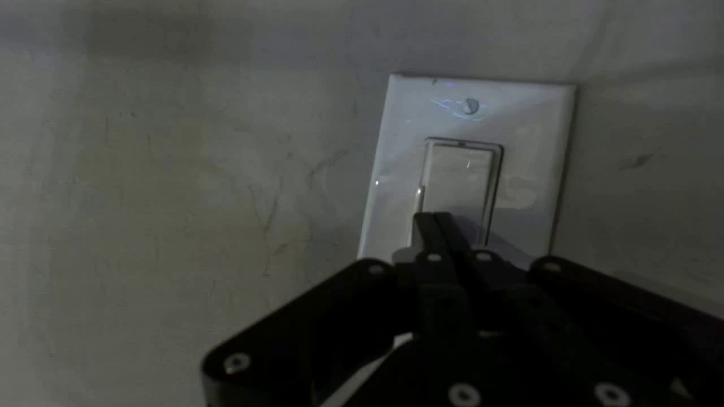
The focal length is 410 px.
distant one of the spot at pixel (636, 39), the spot at pixel (143, 87): the spot at pixel (143, 87)
the glossy white upright light switch at (475, 164) depth: 7 inches
farther from viewpoint the spot at pixel (693, 63) vs the spot at pixel (259, 134): the spot at pixel (259, 134)
lens-to-spot at pixel (544, 311) distance: 4 inches
the spot at pixel (362, 212) camera distance: 8 inches
